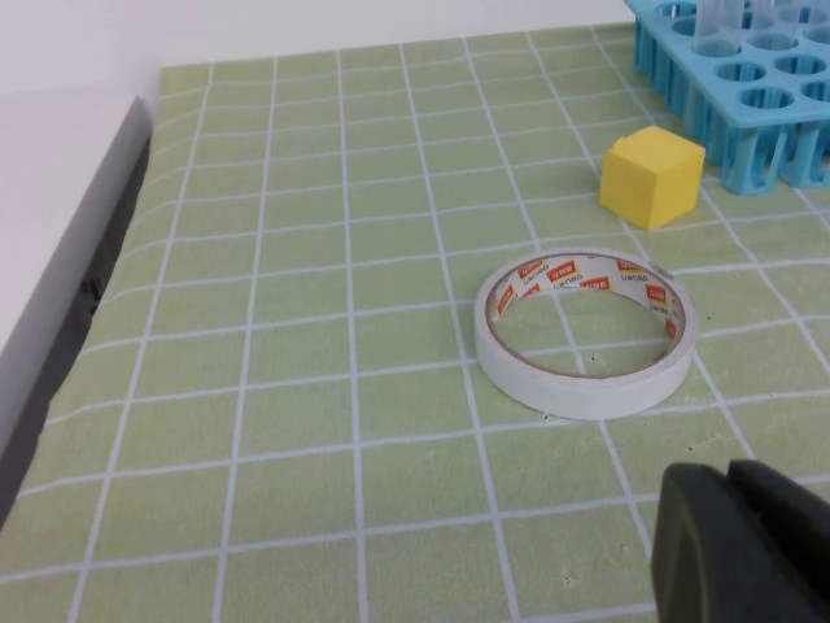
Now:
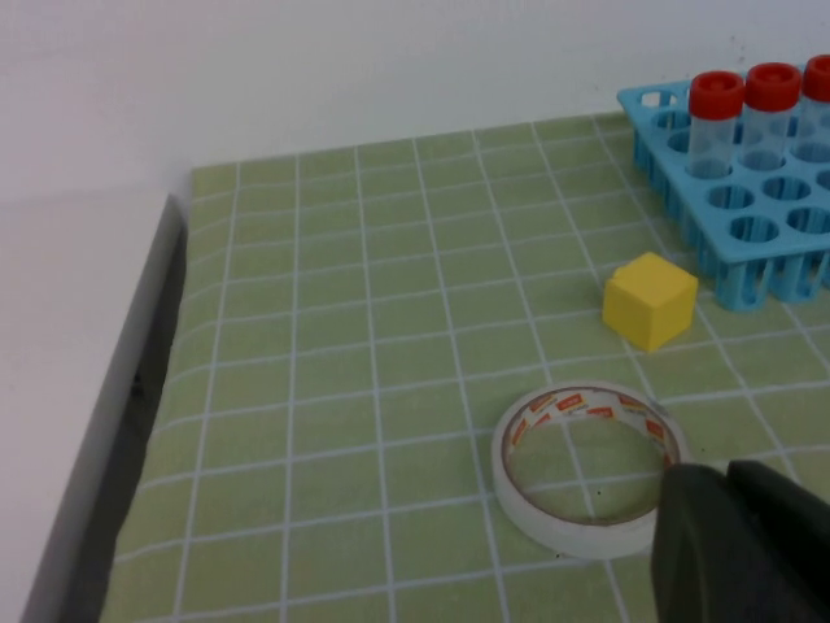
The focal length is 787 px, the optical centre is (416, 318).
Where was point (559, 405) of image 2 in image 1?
[550, 274]
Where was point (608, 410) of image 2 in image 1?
[605, 281]
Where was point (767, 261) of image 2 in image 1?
[779, 134]
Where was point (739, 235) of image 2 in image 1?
[751, 104]
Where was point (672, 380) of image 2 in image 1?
[675, 256]
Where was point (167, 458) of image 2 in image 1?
[113, 325]
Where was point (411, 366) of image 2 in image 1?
[389, 243]
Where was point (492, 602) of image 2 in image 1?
[470, 460]
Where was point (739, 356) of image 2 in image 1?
[748, 234]
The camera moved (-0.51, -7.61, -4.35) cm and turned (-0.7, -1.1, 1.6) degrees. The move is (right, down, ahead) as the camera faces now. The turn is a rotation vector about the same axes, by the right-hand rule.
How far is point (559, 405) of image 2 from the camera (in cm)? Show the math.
Same point in image 1: (550, 274)
Lens distortion: small
With the camera's turn undone = (550, 274) rotated by (0.7, 1.1, -1.6) degrees = (564, 260)
Disparity in y = 260 - 405 = -145 px
Pixels from centre = 260 - 318 = -58 px
Depth = (focal length * move down - pixels from centre * move ahead) / disparity = (787 * (-7.61) - (-58) * (-4.35)) / (-145) = (-5989.07 - 252.3) / (-145) = -6241.37 / (-145) = 43.0 cm
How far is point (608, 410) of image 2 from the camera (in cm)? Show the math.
Same point in image 1: (605, 281)
Lens distortion: small
With the camera's turn undone = (605, 281) rotated by (0.7, 1.1, -1.6) degrees = (620, 266)
Disparity in y = 266 - 410 = -144 px
Pixels from centre = 266 - 318 = -52 px
Depth = (focal length * move down - pixels from centre * move ahead) / disparity = (787 * (-7.61) - (-52) * (-4.35)) / (-144) = (-5989.07 - 226.2) / (-144) = -6215.27 / (-144) = 43.2 cm
